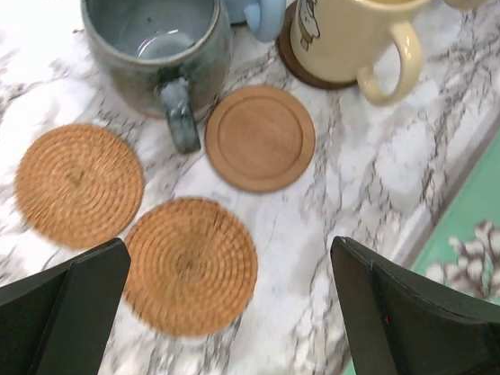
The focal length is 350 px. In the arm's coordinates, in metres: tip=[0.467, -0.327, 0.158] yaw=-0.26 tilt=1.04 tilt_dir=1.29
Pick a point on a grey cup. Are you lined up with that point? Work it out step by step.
Grey cup: pixel (159, 34)
Going straight down, the gripper lands at: (229, 252)
Error right in the image: about -0.057 m
Error up in the image: about 0.172 m
Image right, in the arm's axes = (cos(yaw), sin(yaw)) = (cos(-0.26), sin(-0.26)) = (0.966, -0.257)
Image up, in the arm's axes = (-sin(yaw), cos(yaw)) = (0.257, 0.966)
Move = error right * image right + error up * image up = -0.057 * (0.966, -0.257) + 0.172 * (0.257, 0.966) = (-0.011, 0.181) m
New position = tip + move = (0.467, -0.327) + (-0.011, 0.181) = (0.456, -0.146) m
Length of the move = sqrt((-0.011)^2 + 0.181^2) = 0.181 m
Lined up (within 0.02 m)? 0.181 >= 0.02, so no
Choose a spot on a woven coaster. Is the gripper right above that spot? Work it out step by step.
Woven coaster: pixel (191, 280)
Going straight down, the gripper lands at: (229, 252)
Error right in the image: about -0.029 m
Error up in the image: about -0.021 m
Image right, in the arm's axes = (cos(yaw), sin(yaw)) = (cos(-0.26), sin(-0.26)) = (0.966, -0.257)
Image up, in the arm's axes = (-sin(yaw), cos(yaw)) = (0.257, 0.966)
Move = error right * image right + error up * image up = -0.029 * (0.966, -0.257) + (-0.021) * (0.257, 0.966) = (-0.033, -0.013) m
New position = tip + move = (0.467, -0.327) + (-0.033, -0.013) = (0.434, -0.340) m
Length of the move = sqrt((-0.033)^2 + (-0.013)^2) = 0.035 m
Lined up (within 0.02 m)? 0.035 >= 0.02, so no
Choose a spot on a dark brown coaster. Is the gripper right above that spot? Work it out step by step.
Dark brown coaster: pixel (295, 68)
Going straight down, the gripper lands at: (229, 252)
Error right in the image: about 0.055 m
Error up in the image: about 0.152 m
Image right, in the arm's axes = (cos(yaw), sin(yaw)) = (cos(-0.26), sin(-0.26)) = (0.966, -0.257)
Image up, in the arm's axes = (-sin(yaw), cos(yaw)) = (0.257, 0.966)
Move = error right * image right + error up * image up = 0.055 * (0.966, -0.257) + 0.152 * (0.257, 0.966) = (0.092, 0.133) m
New position = tip + move = (0.467, -0.327) + (0.092, 0.133) = (0.559, -0.194) m
Length of the move = sqrt(0.092^2 + 0.133^2) = 0.162 m
Lined up (within 0.02 m)? 0.162 >= 0.02, so no
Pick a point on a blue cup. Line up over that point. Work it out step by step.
Blue cup: pixel (252, 4)
Going straight down, the gripper lands at: (229, 252)
Error right in the image: about 0.017 m
Error up in the image: about 0.190 m
Image right, in the arm's axes = (cos(yaw), sin(yaw)) = (cos(-0.26), sin(-0.26)) = (0.966, -0.257)
Image up, in the arm's axes = (-sin(yaw), cos(yaw)) = (0.257, 0.966)
Move = error right * image right + error up * image up = 0.017 * (0.966, -0.257) + 0.190 * (0.257, 0.966) = (0.065, 0.179) m
New position = tip + move = (0.467, -0.327) + (0.065, 0.179) = (0.532, -0.148) m
Length of the move = sqrt(0.065^2 + 0.179^2) = 0.190 m
Lined up before moving (within 0.02 m)? 0.190 >= 0.02, so no
